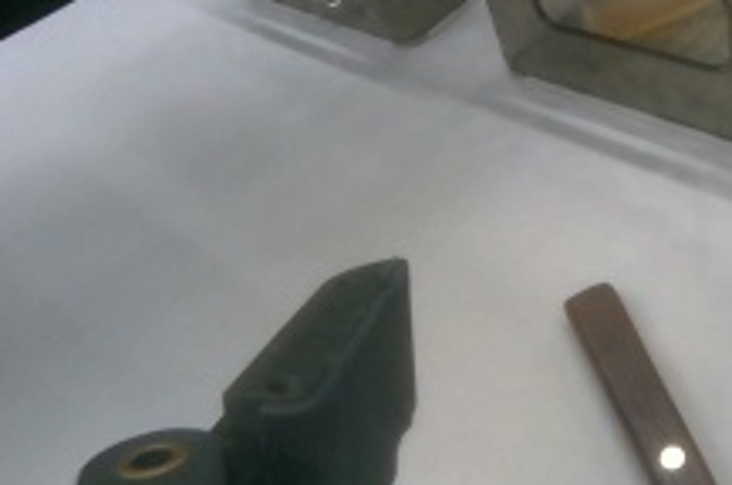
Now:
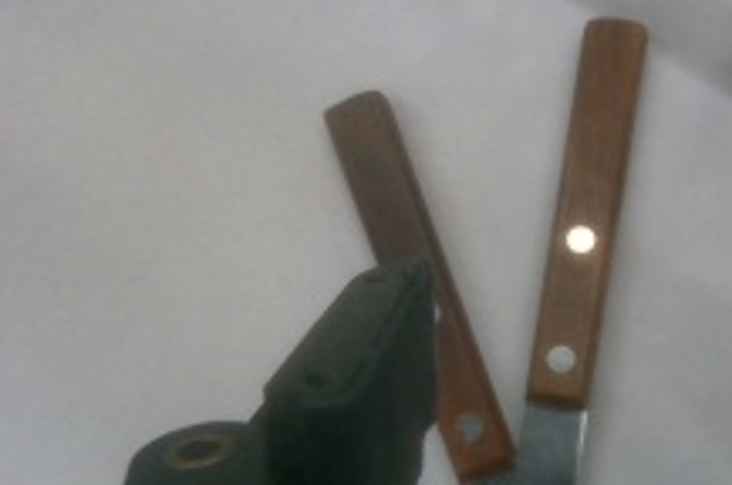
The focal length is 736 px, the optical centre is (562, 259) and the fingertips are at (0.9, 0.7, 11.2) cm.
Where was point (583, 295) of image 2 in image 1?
out of view
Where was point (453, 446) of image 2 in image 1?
out of view
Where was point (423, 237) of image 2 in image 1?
[659, 396]
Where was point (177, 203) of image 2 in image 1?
[436, 382]
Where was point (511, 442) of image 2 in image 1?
out of view
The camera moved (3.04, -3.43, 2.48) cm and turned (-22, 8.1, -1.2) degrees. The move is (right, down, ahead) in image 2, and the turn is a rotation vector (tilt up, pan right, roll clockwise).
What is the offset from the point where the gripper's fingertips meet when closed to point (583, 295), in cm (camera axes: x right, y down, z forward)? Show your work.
Match in image 1: out of view, so can't triangulate
Estimated depth ≈ 16.0 cm
Right of the camera = (x - centre x) * depth / focal length = (583 - 562) * 16.0 / 736 = 0.5 cm
Down from the camera = (y - centre y) * depth / focal length = (295 - 259) * 16.0 / 736 = 0.8 cm
From the fingertips = (right, down, depth) - fingertips = (0.5, 0.8, 16.0) - (0.9, 0.7, 11.2) = (-0.4, 0.1, 4.8) cm
Between the fingers? no
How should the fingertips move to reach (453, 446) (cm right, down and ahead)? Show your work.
Match in image 1: out of view, so can't triangulate
Estimated depth ≈ 15.3 cm
Right of the camera = (x - centre x) * depth / focal length = (453 - 562) * 15.3 / 736 = -2.3 cm
Down from the camera = (y - centre y) * depth / focal length = (446 - 259) * 15.3 / 736 = 3.9 cm
From the fingertips = (right, down, depth) - fingertips = (-2.3, 3.9, 15.3) - (0.9, 0.7, 11.2) = (-3.2, 3.2, 4.1) cm
Between the fingers? no
